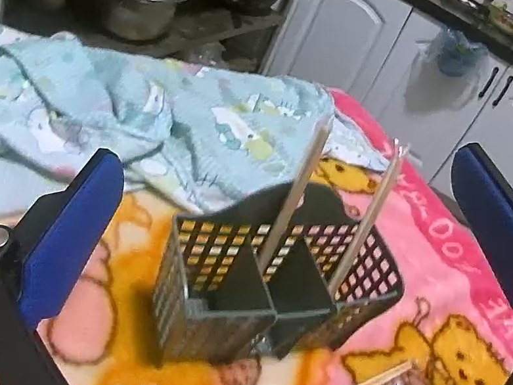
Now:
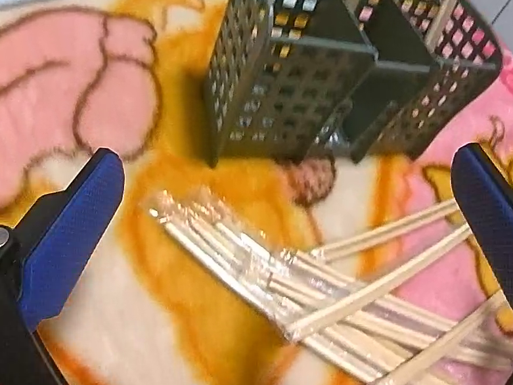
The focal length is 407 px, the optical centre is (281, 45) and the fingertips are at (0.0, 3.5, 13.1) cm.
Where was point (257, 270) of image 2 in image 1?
out of view
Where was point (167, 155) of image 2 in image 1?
[123, 360]
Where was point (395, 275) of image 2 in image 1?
out of view
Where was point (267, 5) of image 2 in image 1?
[187, 282]
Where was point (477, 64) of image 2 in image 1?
[377, 297]
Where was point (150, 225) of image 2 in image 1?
out of view
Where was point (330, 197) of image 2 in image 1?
out of view
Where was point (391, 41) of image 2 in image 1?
[298, 287]
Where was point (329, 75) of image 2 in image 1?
[241, 326]
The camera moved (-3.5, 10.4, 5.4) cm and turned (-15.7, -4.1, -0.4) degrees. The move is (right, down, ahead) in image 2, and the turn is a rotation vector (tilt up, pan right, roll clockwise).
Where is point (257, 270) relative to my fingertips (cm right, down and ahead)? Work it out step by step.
Same point in image 1: out of view, so can't triangulate
Depth ≈ 19.6 cm
Right of the camera ≈ -1.3 cm
Down from the camera ≈ 12.2 cm
Offset = (right, down, depth) - fingertips = (-1.3, 12.2, 19.6) - (0.0, 3.5, 13.1) = (-1.3, 8.7, 6.5) cm
Between the fingers? no
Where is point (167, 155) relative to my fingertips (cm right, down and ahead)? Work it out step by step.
Same point in image 1: (123, 360)
Lens distortion: too large to triangulate
Depth ≈ 23.4 cm
Right of the camera ≈ -6.9 cm
Down from the camera ≈ 6.7 cm
Offset = (right, down, depth) - fingertips = (-6.9, 6.7, 23.4) - (0.0, 3.5, 13.1) = (-6.9, 3.2, 10.3) cm
Between the fingers? no
